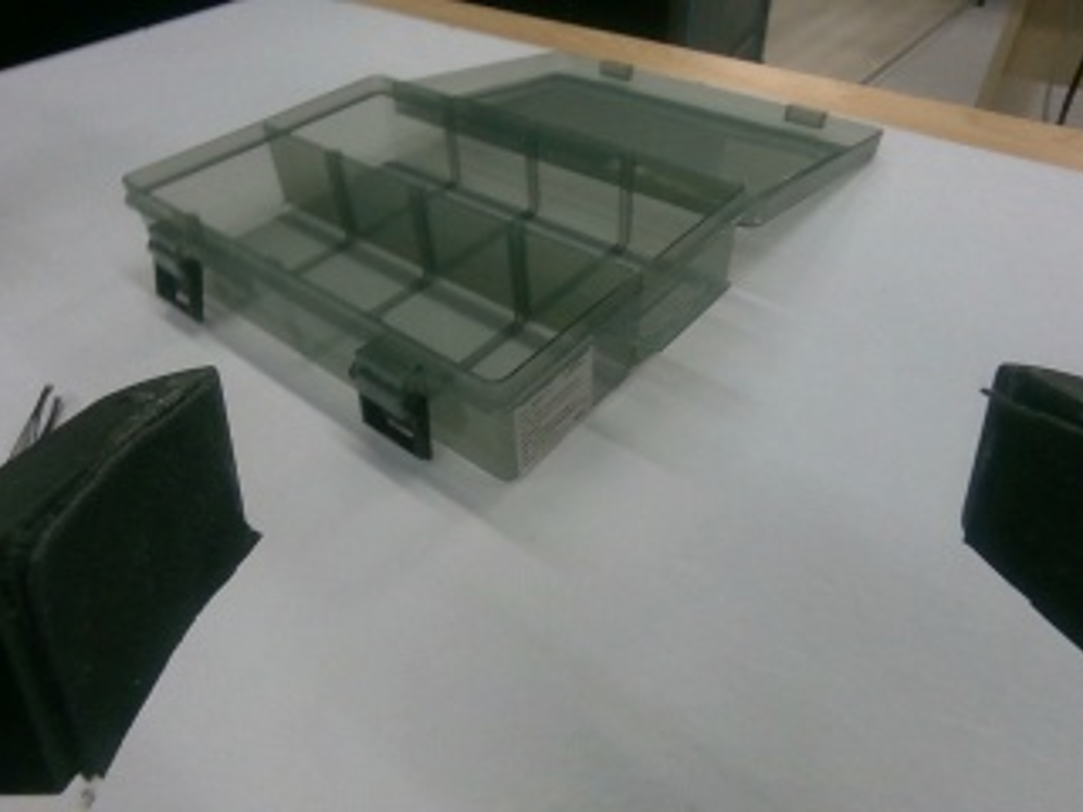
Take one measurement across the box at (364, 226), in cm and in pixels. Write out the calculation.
Real size ≈ 22.5 cm
Edges: (135, 173), (709, 307)
Apparent size = √((709 − 135)² + (307 − 173)²) = 589 px
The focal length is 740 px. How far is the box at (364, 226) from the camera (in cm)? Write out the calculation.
Distance = focal length × real size / apparent size = 740 × 22.5 / 589 = 28.3 cm
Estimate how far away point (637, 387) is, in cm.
24.5
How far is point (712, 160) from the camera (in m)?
0.352
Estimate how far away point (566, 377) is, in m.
0.210
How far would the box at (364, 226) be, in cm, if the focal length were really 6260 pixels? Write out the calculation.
Distance = focal length × real size / apparent size = 6260 × 22.5 / 589 = 239.1 cm
